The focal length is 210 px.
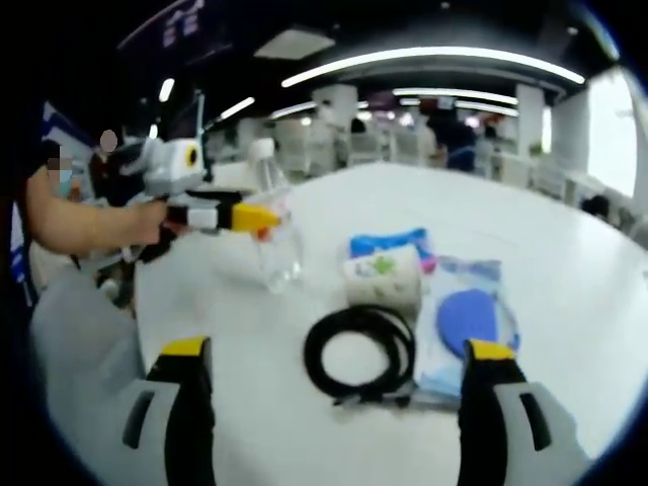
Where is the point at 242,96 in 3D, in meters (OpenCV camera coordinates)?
(-2.062, -3.406, 3.683)

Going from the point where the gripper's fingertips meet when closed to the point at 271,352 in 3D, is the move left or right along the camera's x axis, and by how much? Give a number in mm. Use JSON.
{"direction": "left", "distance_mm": 77}

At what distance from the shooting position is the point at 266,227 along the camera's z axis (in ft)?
0.71

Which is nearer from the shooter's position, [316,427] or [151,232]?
[316,427]

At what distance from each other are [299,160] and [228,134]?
2317 mm

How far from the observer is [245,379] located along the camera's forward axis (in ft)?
0.57

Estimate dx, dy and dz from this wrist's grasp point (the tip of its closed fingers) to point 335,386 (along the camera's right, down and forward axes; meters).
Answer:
(-0.009, 0.067, 0.033)

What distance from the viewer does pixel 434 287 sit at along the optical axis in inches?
9.88

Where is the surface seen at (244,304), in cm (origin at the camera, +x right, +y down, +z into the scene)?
(-12.1, 7.8, 26.8)

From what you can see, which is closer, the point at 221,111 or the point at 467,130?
the point at 467,130

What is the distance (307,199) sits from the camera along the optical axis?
2.047ft

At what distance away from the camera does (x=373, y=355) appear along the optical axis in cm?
19.0

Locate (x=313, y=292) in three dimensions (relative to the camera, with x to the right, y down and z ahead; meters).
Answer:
(-0.027, 0.060, 0.282)

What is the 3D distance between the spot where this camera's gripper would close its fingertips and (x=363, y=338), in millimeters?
94

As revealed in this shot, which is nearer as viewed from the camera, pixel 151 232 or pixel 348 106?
pixel 151 232

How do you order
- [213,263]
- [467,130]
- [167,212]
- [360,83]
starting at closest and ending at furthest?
1. [167,212]
2. [213,263]
3. [467,130]
4. [360,83]

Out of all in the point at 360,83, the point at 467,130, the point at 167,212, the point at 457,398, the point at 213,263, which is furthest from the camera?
the point at 360,83

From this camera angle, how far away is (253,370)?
0.18 m

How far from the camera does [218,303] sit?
0.27 meters

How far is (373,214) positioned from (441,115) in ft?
9.67

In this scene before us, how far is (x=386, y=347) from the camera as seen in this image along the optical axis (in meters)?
0.19

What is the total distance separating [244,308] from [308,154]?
308.6 centimetres

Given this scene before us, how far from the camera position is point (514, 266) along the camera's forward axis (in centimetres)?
26.8

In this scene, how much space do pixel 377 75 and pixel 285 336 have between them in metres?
4.87

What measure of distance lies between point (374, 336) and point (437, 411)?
4.15 inches

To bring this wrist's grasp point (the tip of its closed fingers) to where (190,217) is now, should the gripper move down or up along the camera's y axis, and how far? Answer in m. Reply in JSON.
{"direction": "up", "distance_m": 0.087}

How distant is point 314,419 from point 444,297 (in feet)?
0.65
